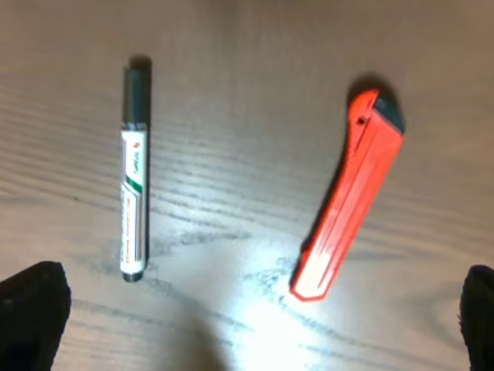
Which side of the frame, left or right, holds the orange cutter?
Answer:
right
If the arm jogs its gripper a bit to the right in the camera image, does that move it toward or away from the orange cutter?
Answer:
toward
